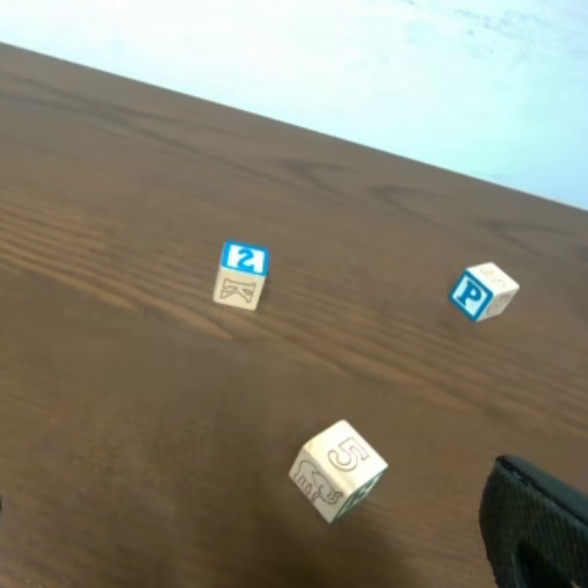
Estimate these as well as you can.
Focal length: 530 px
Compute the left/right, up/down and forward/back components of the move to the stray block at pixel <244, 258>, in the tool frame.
5 millimetres right, 55 millimetres down, 240 millimetres forward
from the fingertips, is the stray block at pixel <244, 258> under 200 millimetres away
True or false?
false
